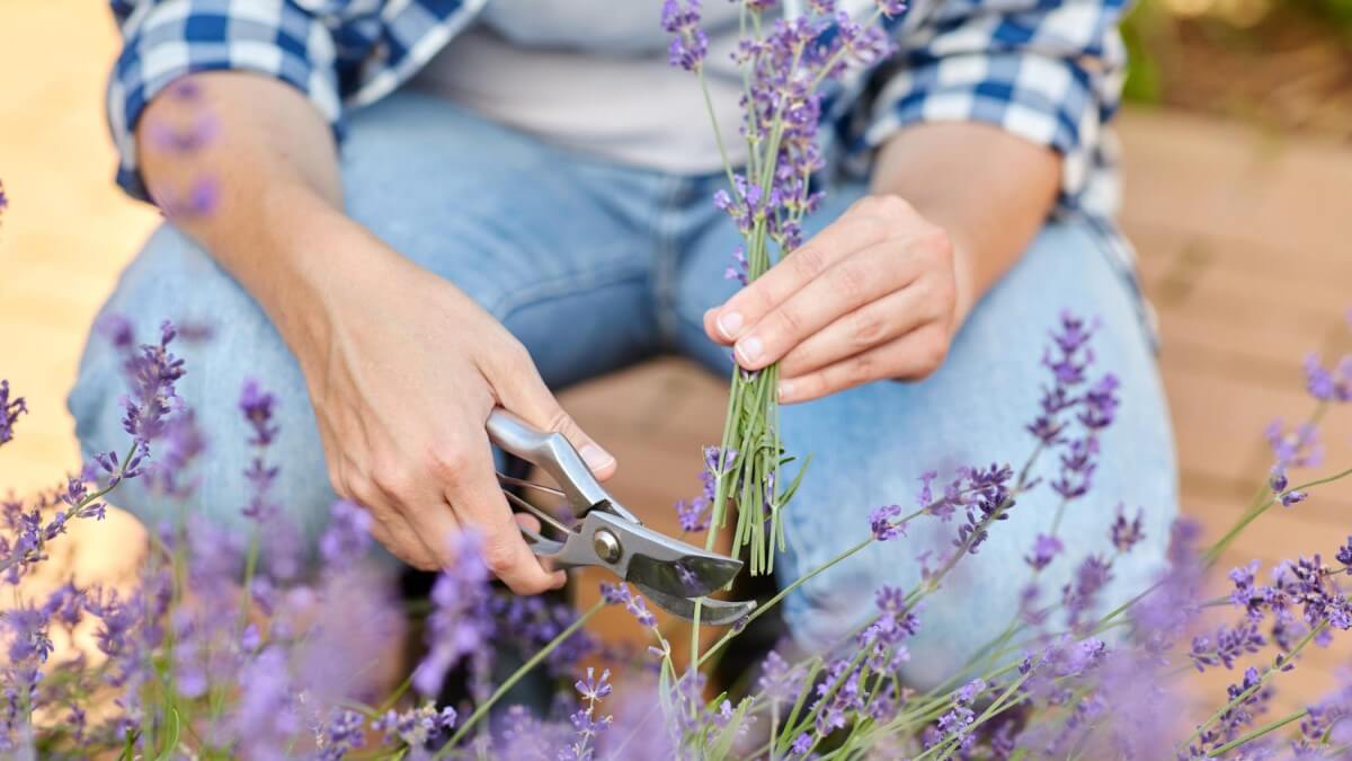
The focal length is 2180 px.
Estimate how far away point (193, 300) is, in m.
1.080
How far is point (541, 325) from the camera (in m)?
1.182
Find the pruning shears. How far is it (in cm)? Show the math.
Position in the image: (611, 530)
Edges: (487, 426), (736, 619)
Apparent size = sqrt((736 - 487)**2 + (619 - 426)**2) = 315 px
Actual size ~ 13.0 cm
Distance from the camera = focal length * actual size / apparent size = 2180 * 13.0 / 315 = 90.0 cm
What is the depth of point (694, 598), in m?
0.878
